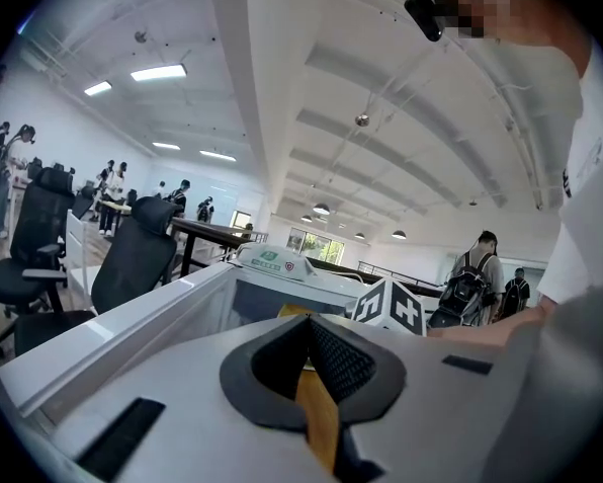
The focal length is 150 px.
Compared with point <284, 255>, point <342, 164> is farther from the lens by 12.2 ft.
